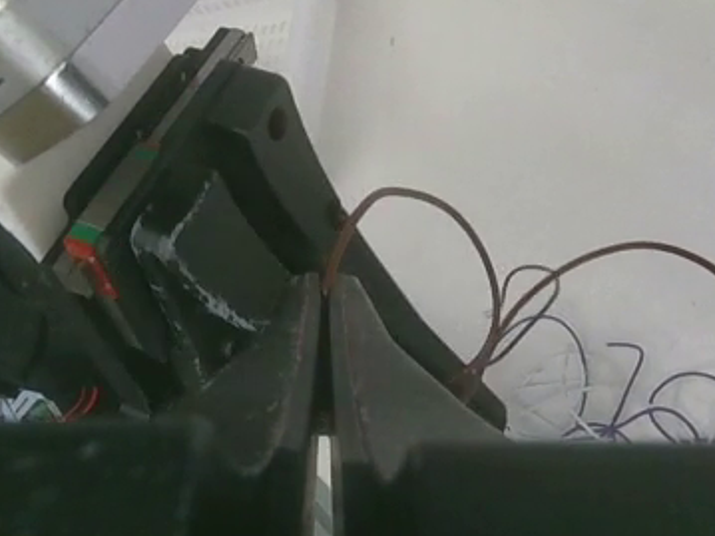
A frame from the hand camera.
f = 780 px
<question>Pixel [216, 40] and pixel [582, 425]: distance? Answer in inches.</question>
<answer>approx. 13.2 in</answer>
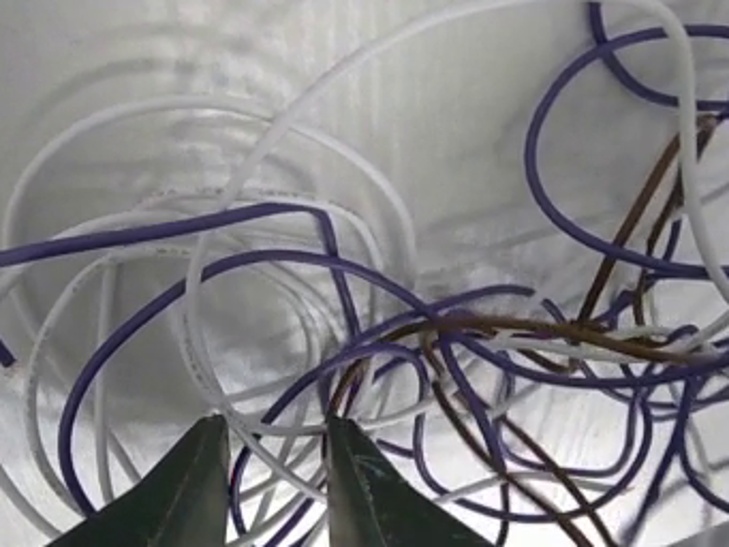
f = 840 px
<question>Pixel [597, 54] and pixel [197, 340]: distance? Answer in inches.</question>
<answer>approx. 3.2 in</answer>
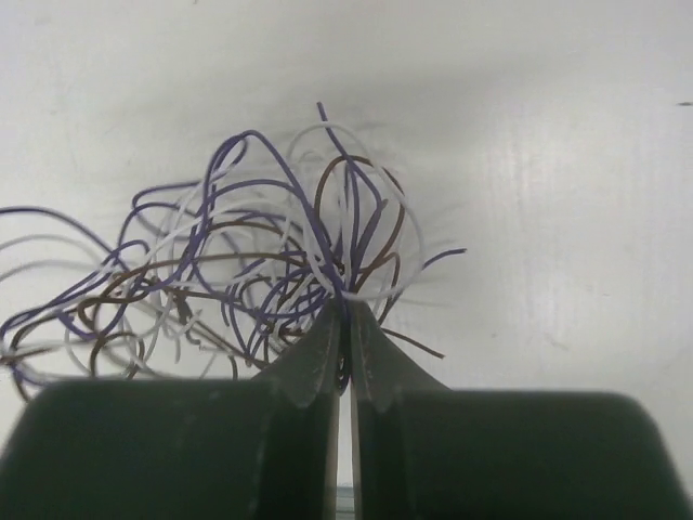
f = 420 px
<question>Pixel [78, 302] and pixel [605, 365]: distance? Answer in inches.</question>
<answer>approx. 11.6 in</answer>
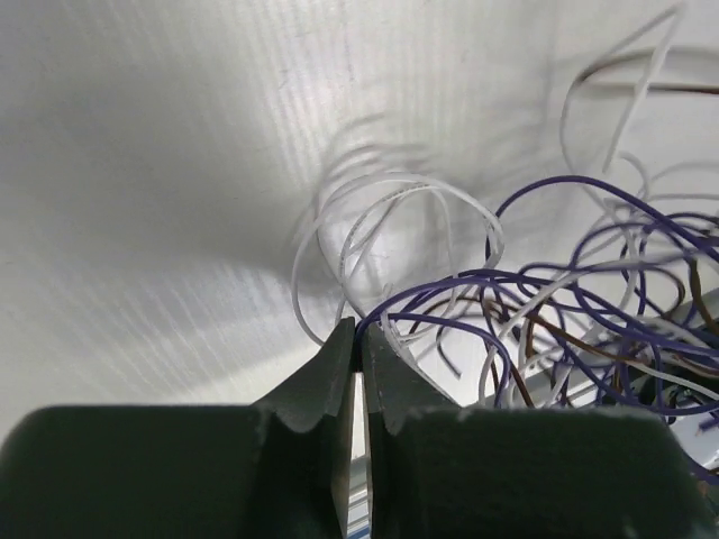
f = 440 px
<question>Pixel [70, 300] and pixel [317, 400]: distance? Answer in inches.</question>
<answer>approx. 3.3 in</answer>
